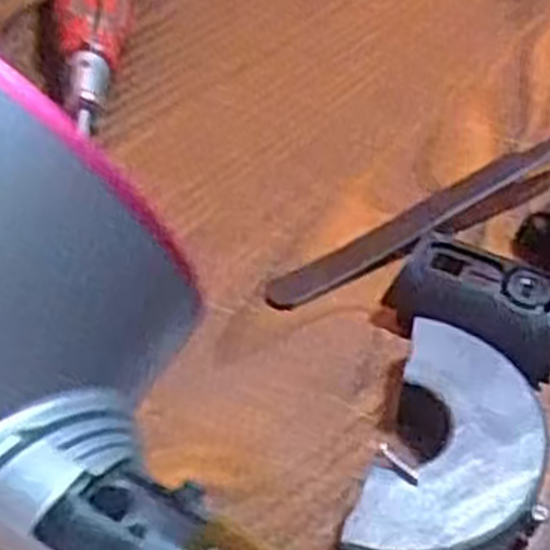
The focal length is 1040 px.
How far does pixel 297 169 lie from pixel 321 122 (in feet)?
0.08

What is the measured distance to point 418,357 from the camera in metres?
0.23

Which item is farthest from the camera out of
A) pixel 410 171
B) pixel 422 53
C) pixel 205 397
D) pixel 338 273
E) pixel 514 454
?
pixel 422 53

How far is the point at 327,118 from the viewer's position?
314mm

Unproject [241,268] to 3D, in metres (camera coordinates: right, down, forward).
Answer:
(-0.008, -0.002, 0.265)

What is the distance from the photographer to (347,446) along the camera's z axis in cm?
22.5

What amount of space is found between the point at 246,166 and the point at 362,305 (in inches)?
2.50

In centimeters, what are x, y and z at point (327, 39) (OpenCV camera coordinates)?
(1.8, -7.9, 34.6)

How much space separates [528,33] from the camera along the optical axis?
360mm

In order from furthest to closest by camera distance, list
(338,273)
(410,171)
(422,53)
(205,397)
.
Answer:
(422,53)
(410,171)
(338,273)
(205,397)

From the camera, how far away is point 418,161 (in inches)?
11.96

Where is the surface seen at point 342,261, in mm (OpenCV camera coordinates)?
(17, -3, 265)

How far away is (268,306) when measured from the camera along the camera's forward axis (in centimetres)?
25.6

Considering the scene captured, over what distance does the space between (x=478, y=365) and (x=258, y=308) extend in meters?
0.06

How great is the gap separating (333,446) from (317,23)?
17.9 cm

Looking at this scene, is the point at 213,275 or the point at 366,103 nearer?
the point at 213,275

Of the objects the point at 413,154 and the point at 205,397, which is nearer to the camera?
the point at 205,397

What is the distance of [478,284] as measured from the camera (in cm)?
24.6

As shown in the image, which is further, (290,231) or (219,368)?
(290,231)

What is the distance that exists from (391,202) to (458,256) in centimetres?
4.1

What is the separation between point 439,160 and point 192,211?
0.252 feet

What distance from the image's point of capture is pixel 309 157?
29.9 cm

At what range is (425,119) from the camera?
31.8cm
